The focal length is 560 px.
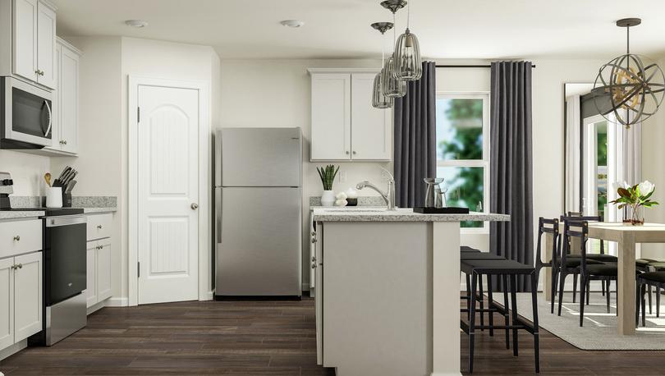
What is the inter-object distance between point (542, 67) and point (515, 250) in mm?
2031

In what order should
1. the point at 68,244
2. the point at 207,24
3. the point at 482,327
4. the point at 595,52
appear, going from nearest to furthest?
1. the point at 482,327
2. the point at 68,244
3. the point at 207,24
4. the point at 595,52

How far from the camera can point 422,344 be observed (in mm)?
2934

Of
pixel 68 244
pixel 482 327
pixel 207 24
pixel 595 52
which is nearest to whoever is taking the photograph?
pixel 482 327

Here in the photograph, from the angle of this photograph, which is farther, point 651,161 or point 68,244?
point 651,161

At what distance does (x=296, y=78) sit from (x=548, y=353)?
12.4ft

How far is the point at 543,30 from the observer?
5.05m

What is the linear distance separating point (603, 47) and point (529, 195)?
5.43 feet

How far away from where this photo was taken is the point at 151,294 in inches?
205

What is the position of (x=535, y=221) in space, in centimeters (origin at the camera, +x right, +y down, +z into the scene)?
(222, 36, 610)

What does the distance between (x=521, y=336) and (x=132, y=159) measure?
3.67 m

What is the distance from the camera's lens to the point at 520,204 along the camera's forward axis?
596cm

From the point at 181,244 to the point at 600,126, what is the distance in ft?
18.1

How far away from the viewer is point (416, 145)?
5961mm

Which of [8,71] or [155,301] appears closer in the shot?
[8,71]

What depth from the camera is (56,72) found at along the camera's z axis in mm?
4395

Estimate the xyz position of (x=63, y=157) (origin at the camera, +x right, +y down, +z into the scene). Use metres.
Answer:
(-2.46, -0.28, 5.11)

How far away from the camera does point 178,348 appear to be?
12.1 ft

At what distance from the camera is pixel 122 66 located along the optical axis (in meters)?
5.17

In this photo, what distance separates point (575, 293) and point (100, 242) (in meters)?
4.48

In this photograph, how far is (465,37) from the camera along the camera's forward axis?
527 cm

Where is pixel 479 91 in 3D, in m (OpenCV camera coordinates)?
(1.61, -1.05, 6.09)

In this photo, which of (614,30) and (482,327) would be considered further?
(614,30)
